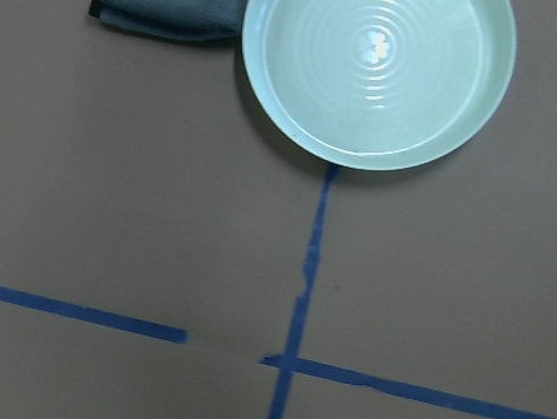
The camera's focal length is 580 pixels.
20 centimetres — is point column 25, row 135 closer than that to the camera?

no

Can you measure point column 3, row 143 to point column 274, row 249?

roughly 20.9 centimetres

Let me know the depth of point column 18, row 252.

roughly 39.5 centimetres

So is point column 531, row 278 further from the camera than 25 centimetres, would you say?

yes

